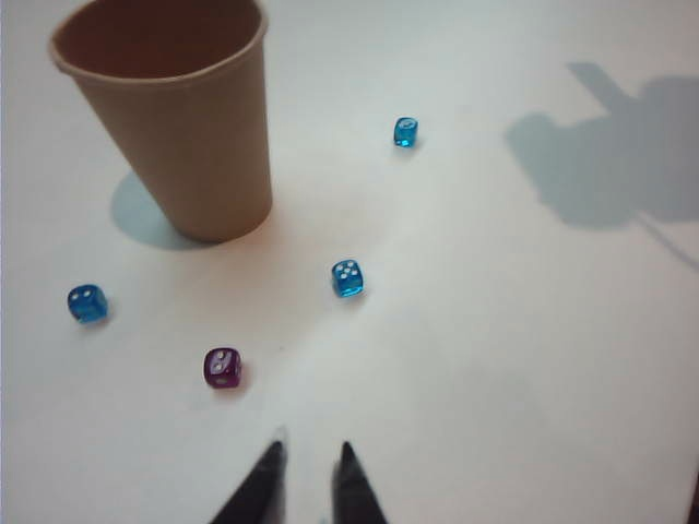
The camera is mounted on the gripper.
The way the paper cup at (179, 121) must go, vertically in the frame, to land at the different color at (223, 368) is down.
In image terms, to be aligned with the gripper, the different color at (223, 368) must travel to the right.
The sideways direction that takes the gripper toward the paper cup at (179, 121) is left.
